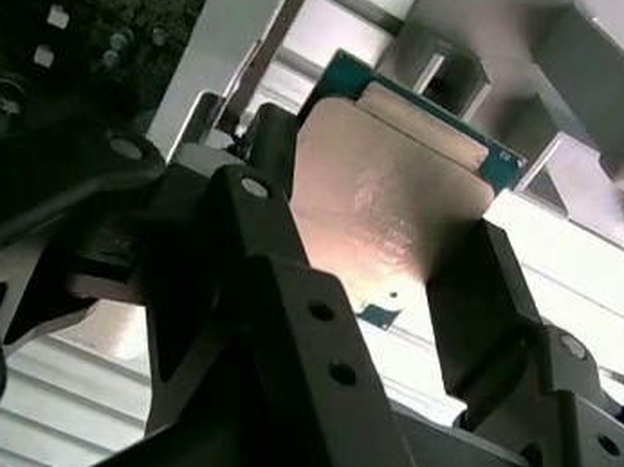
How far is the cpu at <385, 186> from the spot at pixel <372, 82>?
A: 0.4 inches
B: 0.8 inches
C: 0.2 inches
B: 0.8 inches
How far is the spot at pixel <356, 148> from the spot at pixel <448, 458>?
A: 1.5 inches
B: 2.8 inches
B: 2.8 inches
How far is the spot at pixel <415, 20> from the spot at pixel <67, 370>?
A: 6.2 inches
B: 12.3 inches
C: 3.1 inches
B: 12.3 inches
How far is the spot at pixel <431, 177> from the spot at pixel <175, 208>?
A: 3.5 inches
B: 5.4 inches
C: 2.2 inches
C: 2.2 inches
